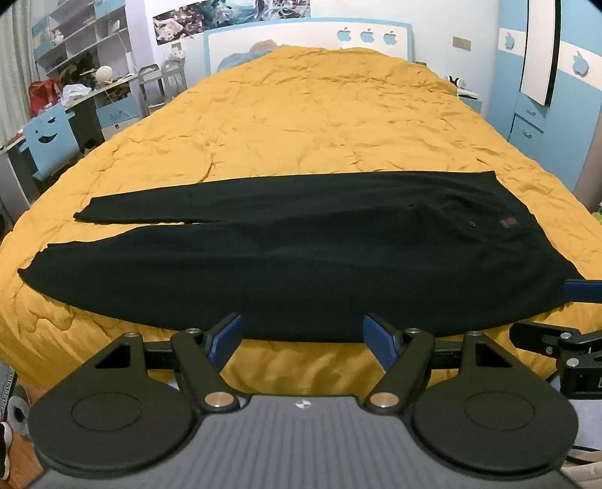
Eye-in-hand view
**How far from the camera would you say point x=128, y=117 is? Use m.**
1.65

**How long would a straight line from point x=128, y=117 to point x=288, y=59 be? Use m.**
1.24

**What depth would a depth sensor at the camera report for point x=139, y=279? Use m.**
0.31

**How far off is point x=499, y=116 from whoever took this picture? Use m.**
1.66

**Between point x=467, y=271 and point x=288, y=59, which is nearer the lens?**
point x=467, y=271

